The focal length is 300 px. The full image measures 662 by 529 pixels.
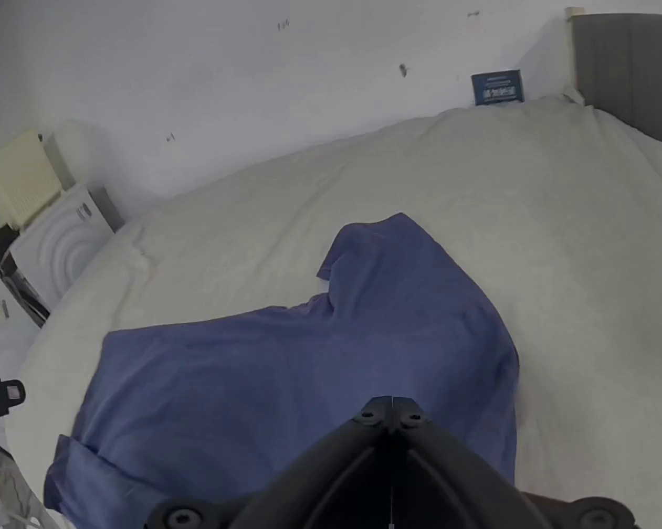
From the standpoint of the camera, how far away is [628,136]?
1.170ft

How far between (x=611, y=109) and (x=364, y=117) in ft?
2.576

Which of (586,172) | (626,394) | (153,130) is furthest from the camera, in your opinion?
(153,130)

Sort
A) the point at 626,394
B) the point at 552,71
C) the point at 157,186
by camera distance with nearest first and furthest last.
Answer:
the point at 626,394 → the point at 552,71 → the point at 157,186

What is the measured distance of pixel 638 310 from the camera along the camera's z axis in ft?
0.554

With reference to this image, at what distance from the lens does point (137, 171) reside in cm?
126.4

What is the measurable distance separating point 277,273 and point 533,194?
39.1 cm

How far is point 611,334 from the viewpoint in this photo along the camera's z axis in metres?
0.173

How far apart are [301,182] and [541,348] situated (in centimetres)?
62.4

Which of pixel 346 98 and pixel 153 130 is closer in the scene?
pixel 346 98

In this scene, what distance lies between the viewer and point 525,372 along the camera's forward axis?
19.5 centimetres

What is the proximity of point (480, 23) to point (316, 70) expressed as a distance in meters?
0.565

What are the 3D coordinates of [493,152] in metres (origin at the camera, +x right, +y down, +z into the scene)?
(0.308, -0.224, 0.496)

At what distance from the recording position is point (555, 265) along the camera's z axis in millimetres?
253

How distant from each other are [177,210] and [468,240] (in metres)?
0.988

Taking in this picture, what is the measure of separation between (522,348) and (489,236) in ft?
0.528

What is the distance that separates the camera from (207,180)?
4.034ft

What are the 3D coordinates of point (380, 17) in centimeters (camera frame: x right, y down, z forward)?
(11.3, -78.5, 72.7)

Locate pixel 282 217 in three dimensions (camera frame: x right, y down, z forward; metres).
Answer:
(-0.095, -0.090, 0.576)

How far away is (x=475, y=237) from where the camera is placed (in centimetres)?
33.4

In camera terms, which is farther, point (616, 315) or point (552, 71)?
point (552, 71)

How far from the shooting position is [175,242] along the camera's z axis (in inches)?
28.43

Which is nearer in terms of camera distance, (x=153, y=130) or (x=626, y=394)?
(x=626, y=394)
